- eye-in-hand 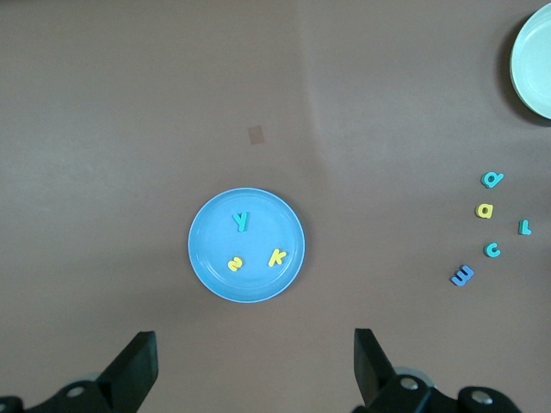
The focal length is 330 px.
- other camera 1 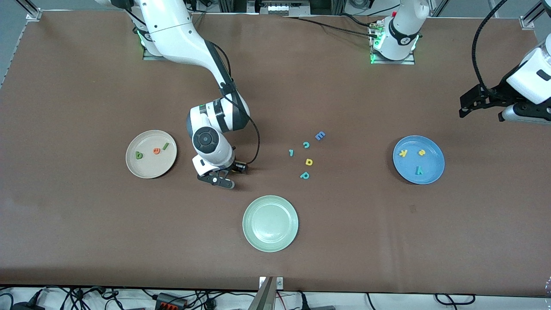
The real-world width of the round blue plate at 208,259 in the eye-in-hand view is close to 19.9 centimetres.
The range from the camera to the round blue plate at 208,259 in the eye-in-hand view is 58.2 centimetres.
